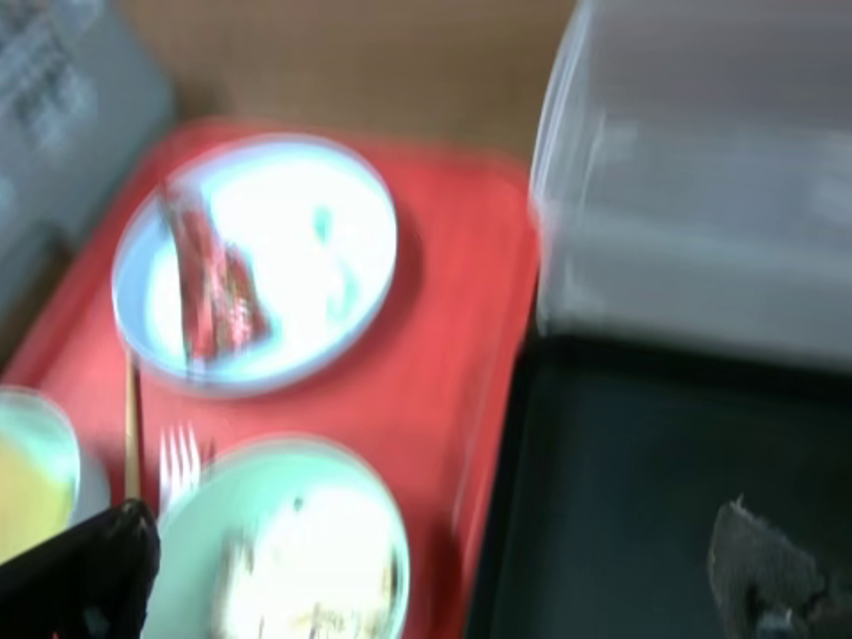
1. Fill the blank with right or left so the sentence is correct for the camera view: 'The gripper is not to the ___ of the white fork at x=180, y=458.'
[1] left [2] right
1
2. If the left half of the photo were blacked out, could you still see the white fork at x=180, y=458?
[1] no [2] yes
1
